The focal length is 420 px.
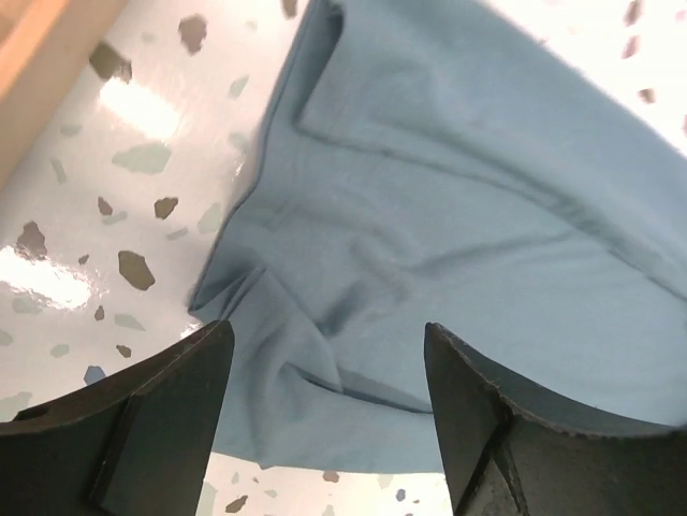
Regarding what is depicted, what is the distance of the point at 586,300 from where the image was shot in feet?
1.06

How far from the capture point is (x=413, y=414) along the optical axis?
0.27m

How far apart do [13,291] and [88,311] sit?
0.097 ft

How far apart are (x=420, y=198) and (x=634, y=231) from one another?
0.19 meters

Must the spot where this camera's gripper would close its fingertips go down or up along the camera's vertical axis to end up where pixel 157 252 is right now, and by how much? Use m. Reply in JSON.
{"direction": "up", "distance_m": 0.029}

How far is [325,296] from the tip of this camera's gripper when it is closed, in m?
0.09

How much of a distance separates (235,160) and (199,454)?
0.458ft

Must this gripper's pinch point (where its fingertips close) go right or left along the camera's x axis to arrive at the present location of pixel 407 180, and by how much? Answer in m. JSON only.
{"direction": "right", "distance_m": 0.041}

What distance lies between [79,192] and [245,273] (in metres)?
0.08

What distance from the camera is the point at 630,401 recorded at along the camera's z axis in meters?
0.37

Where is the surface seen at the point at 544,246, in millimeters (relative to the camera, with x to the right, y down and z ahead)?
(138, -11, 296)

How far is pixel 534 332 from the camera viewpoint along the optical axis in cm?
30.6

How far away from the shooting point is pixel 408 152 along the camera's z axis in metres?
0.23

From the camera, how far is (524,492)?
0.218 feet

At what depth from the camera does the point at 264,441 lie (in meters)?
0.24

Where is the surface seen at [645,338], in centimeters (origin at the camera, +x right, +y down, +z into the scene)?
(25.8, 6.7, 36.2)

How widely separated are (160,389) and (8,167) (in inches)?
5.40

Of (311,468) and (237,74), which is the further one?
(311,468)

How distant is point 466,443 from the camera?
0.10 m

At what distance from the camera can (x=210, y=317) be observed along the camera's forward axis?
0.687ft

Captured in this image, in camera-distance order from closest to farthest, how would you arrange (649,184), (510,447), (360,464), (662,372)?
(510,447), (360,464), (649,184), (662,372)

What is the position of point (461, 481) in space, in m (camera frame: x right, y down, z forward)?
(0.027, 0.053, 0.101)

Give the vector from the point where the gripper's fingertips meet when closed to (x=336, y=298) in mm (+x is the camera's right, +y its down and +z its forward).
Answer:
(0, -4, 90)

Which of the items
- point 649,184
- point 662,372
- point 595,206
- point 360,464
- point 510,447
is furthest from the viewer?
point 662,372

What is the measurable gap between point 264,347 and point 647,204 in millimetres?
322

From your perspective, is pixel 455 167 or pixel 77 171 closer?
pixel 77 171
